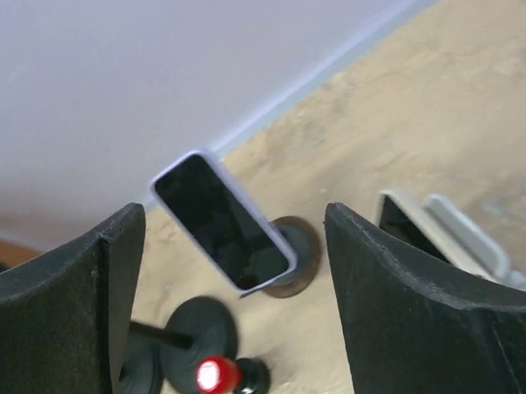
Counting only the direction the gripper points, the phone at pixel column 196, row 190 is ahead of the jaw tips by 14.5 centimetres.
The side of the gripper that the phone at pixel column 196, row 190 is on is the left.
